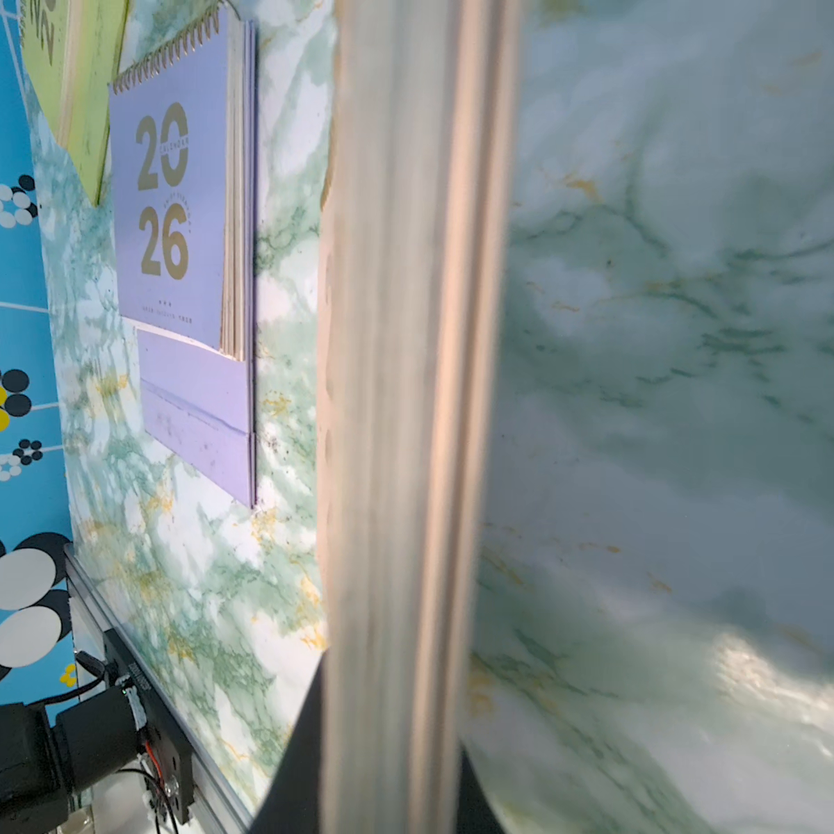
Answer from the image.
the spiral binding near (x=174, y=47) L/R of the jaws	Left.
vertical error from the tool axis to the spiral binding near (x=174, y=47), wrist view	Up 13.4 cm.
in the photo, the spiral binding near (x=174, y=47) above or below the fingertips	Above.
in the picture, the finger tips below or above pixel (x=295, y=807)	Above.
